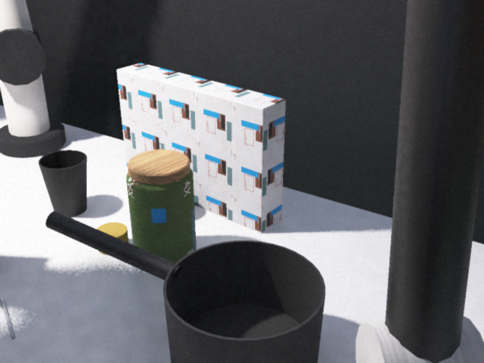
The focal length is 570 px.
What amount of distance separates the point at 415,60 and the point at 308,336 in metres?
0.295

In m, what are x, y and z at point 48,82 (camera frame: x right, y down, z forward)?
(-0.544, -0.280, 1.605)

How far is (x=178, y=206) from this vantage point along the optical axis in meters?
0.745

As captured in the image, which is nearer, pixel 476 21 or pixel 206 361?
pixel 476 21

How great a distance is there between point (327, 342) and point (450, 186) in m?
0.322

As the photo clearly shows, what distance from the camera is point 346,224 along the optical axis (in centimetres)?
88.9

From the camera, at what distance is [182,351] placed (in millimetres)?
566

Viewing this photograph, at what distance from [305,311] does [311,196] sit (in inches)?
13.38

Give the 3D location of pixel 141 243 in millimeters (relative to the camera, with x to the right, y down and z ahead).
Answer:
(-135, 84, 770)

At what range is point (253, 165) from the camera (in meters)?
0.825

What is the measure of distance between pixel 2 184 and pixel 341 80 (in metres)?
0.657

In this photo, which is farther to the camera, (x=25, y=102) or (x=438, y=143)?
(x=25, y=102)

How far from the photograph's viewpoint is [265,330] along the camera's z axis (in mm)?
668

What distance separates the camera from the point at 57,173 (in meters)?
0.863

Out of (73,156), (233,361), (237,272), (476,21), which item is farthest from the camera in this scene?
(73,156)

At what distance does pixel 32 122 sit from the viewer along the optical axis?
3.655ft

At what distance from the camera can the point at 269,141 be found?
812 millimetres
